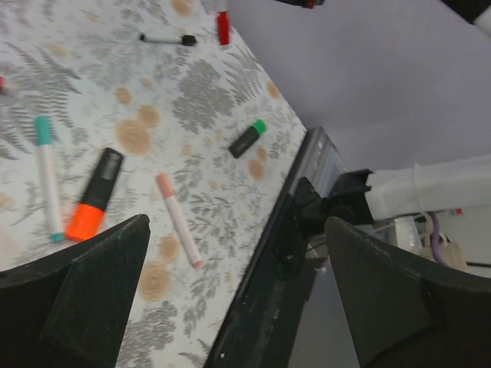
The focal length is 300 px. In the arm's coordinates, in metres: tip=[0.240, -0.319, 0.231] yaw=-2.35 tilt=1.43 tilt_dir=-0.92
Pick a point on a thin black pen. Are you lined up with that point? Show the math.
Thin black pen: at (165, 38)
Where the gripper would land if lowered vertically: (83, 280)
Offset right in the picture ≈ 0.024 m
Offset up in the picture ≈ 0.356 m
Picture right, in the arm's axes = (cos(yaw), sin(yaw)) = (cos(-2.35), sin(-2.35)) = (-0.703, -0.711)
Picture up, in the arm's axes = (-sin(yaw), cos(yaw)) = (0.711, -0.703)
Move = offset right × picture right + offset up × picture up = 0.024 × (-0.703, -0.711) + 0.356 × (0.711, -0.703) = (0.236, -0.267) m
Goal = tip + move = (0.240, -0.319) + (0.236, -0.267) = (0.476, -0.586) m
Distance to move = √(0.236² + (-0.267)²) = 0.356 m
Lined up (within 0.02 m)? 0.356 ≥ 0.02, so no
